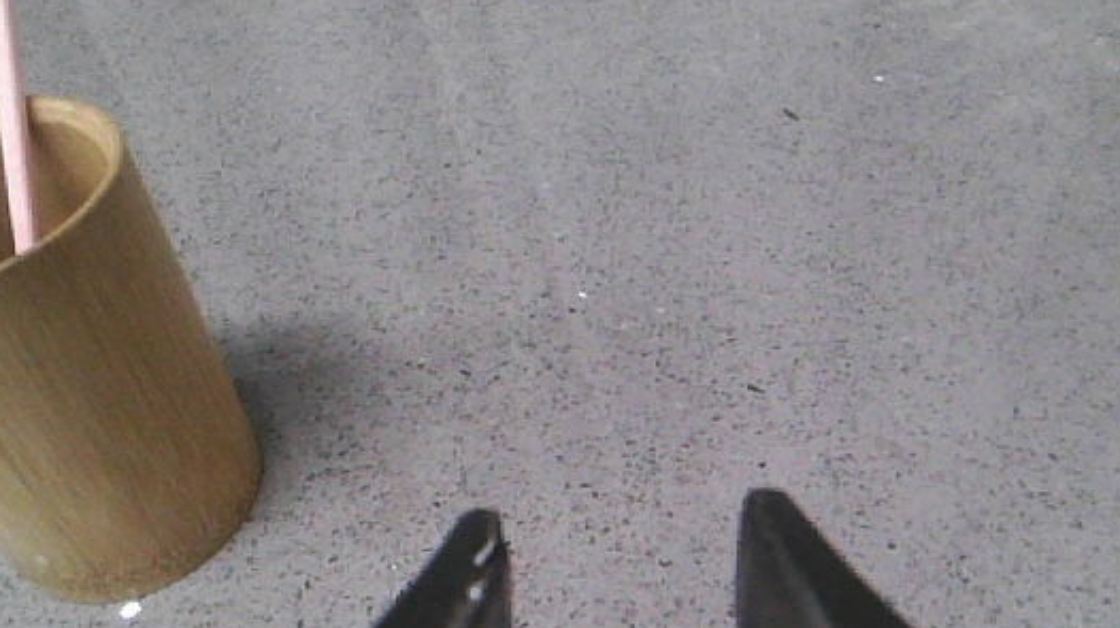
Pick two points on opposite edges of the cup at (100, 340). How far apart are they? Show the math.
Real size ~ 14.4 cm
Edge pixels: (100, 109), (100, 601)
Apparent size = 601 - 109 = 492 px
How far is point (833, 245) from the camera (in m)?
0.424
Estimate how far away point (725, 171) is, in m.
0.463
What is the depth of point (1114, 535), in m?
0.321
